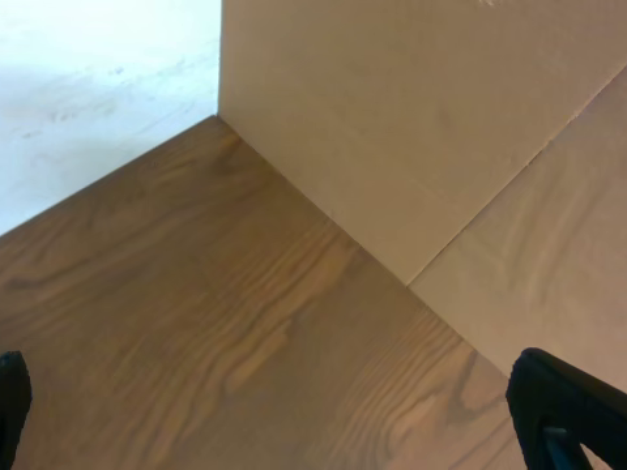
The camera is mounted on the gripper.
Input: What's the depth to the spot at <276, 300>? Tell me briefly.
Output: In this image, the depth of the spot at <276, 300> is roughly 56cm.
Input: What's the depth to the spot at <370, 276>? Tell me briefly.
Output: In this image, the depth of the spot at <370, 276> is roughly 61cm.
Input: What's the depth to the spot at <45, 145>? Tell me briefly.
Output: In this image, the depth of the spot at <45, 145> is roughly 49cm.
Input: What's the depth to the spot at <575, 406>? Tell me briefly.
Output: In this image, the depth of the spot at <575, 406> is roughly 8cm.
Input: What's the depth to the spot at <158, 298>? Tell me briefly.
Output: In this image, the depth of the spot at <158, 298> is roughly 53cm.
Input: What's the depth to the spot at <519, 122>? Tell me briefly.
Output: In this image, the depth of the spot at <519, 122> is roughly 37cm.
